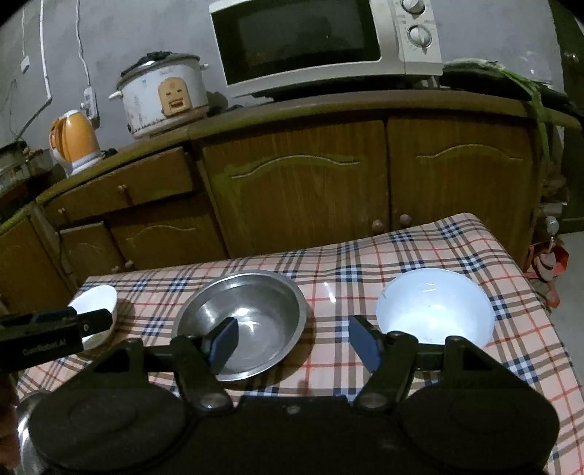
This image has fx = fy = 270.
Q: Would the surface at (222, 27) be farther from the viewpoint than the white bowl near (436, 311)? Answer yes or no.
A: Yes
Q: how far away is the surface at (291, 358) from the camera in this shot
Use inches.
A: 12.2 in
Q: Relative to the surface at (391, 277), how far back does the surface at (267, 129) sit? Use inches.
A: 3.3 in
Q: does the camera sit more than 30 in from the surface at (240, 49)
Answer yes or no.
A: No
Q: In this image, is the surface at (244, 365) over 30 in away from the camera? Answer yes or no.
A: No
Q: Let me know the depth of the surface at (252, 306). Use inches.
A: 14.2 in
Q: Can you measure the white bowl near (436, 311) to the surface at (291, 358)? Use inches.
A: 7.2 in
Q: Find the real distance, not the image one, between the surface at (252, 306) and the surface at (240, 49). Use inches.
A: 20.1 in
